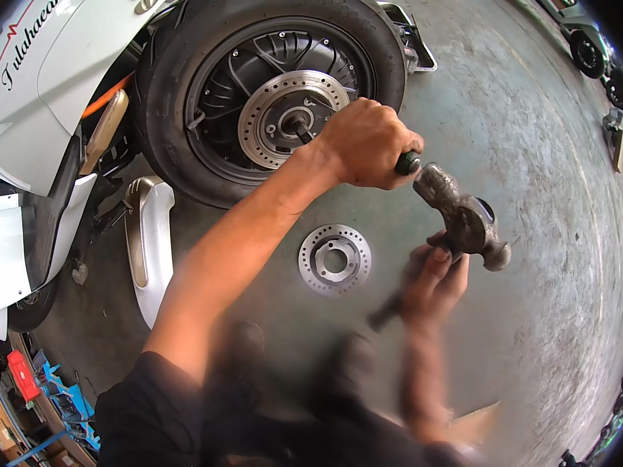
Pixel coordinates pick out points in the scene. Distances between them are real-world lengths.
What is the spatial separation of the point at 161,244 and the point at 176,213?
0.339 feet

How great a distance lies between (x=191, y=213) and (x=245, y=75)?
0.457m

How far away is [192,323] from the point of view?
8.42 inches

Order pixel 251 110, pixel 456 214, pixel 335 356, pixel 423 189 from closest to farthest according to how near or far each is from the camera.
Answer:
pixel 456 214 → pixel 423 189 → pixel 251 110 → pixel 335 356

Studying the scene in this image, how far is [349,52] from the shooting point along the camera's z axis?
0.976 feet

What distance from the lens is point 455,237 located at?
0.182 metres

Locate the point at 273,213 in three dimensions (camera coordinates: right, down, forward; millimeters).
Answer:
(-37, -20, 229)

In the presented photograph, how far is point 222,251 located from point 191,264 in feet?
0.124

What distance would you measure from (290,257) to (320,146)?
38.5 centimetres

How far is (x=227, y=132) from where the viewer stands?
0.345 m

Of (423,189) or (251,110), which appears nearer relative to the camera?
(423,189)

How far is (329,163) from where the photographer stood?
0.224 metres

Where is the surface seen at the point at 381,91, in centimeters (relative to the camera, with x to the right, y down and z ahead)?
(12.8, -25.6, 36.1)

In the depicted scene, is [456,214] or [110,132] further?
[110,132]

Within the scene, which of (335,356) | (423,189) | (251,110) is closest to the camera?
(423,189)

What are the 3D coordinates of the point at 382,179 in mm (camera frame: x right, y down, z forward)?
(70, -54, 224)

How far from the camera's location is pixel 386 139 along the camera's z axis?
0.192 meters

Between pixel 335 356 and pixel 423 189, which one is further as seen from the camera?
pixel 335 356

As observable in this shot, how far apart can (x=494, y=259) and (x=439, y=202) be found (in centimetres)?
7.0

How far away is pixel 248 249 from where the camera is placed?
0.234 m

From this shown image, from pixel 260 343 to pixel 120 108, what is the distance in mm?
560

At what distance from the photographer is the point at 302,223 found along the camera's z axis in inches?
23.14

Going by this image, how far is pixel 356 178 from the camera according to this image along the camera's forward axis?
23.2 cm
